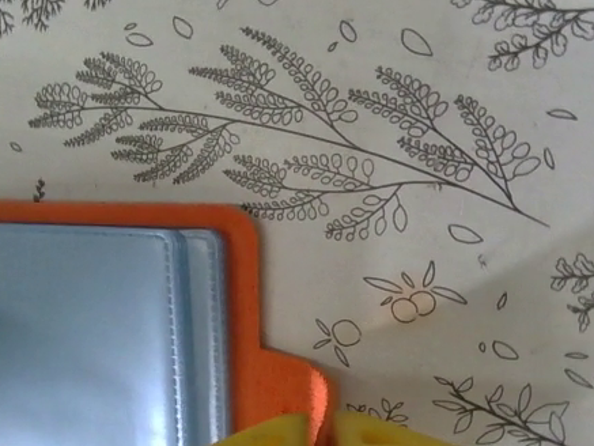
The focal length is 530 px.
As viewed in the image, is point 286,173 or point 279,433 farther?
point 286,173

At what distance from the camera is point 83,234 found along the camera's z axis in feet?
0.367

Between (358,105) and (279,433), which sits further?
(358,105)

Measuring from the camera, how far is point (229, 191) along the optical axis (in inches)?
4.40

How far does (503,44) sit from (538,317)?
5.1cm

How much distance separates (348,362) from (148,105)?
0.225 feet

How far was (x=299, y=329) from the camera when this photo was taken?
11.0cm

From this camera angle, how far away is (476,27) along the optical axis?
0.096 metres

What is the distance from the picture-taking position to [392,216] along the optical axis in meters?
0.103

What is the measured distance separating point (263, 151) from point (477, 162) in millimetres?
42

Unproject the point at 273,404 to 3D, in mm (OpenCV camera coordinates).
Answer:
(-5, 38, 111)

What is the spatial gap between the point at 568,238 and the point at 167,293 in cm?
7.8

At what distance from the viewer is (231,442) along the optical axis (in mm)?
78

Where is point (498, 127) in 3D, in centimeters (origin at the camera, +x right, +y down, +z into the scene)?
(3.7, -1.8, 9.6)

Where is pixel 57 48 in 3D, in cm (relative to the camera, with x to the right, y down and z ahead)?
(-5.3, -3.9, 11.9)

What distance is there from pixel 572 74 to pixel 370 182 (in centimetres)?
4.1

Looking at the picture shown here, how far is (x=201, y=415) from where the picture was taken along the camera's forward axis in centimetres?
11.1

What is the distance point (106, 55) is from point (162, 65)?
1.4cm

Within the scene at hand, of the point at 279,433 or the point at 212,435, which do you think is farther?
the point at 212,435

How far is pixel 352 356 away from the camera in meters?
0.108

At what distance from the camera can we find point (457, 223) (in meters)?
0.100
